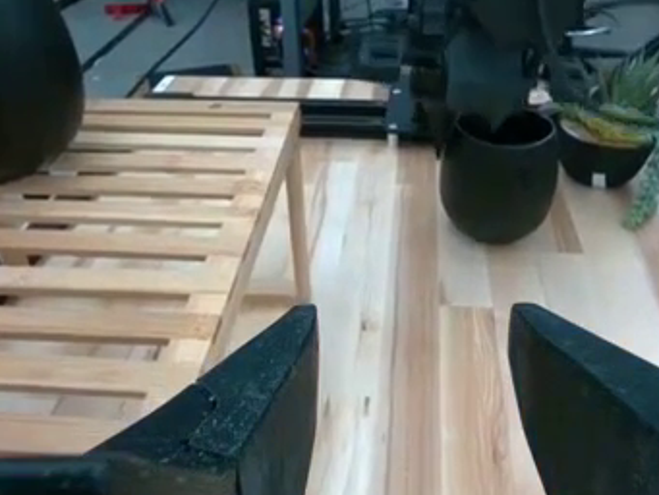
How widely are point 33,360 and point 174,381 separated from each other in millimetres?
54

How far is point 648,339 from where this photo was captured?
18.74 inches

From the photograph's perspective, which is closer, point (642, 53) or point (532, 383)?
point (532, 383)

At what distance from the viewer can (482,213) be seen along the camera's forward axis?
0.561 meters

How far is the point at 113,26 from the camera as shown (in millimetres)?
4102

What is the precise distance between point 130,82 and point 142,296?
128.65 inches

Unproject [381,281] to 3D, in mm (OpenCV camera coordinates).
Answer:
(46, 29, 548)

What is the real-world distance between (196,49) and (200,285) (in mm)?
3535

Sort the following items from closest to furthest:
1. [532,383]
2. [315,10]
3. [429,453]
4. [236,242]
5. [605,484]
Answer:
1. [605,484]
2. [532,383]
3. [236,242]
4. [429,453]
5. [315,10]

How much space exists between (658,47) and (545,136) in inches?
9.43

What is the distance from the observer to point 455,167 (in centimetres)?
56.3

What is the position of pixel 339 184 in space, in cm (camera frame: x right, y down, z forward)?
(1.1, -7.0, 69.1)

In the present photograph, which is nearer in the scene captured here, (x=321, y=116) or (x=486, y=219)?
(x=486, y=219)

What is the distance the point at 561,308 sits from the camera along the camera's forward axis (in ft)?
1.671

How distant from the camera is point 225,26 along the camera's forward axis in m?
3.873

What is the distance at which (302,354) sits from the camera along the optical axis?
0.280 ft

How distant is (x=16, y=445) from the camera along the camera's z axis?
0.201m

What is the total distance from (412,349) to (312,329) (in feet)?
1.292

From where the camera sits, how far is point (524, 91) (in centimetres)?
45.7

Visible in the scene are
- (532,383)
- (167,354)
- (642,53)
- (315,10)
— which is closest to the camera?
(532,383)

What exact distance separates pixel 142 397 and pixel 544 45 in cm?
34.4

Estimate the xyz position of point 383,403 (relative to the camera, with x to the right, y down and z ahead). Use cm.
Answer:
(3.8, 10.7, 43.5)

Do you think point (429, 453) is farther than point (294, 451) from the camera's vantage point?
Yes
